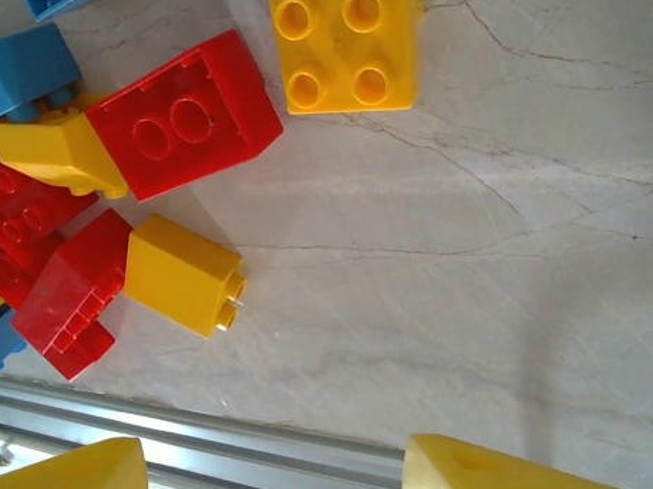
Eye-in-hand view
Query: Down or up in the picture: which way must the red lego at [195, 118] go to end up at the yellow lego at [182, 275]?
Result: down
Query: Horizontal centring check: should the yellow lego at [182, 275] move left or right, with the camera held still?
Result: right
Query: What direction should the gripper shift laterally to get farther from the red lego at [195, 118]?
Result: right
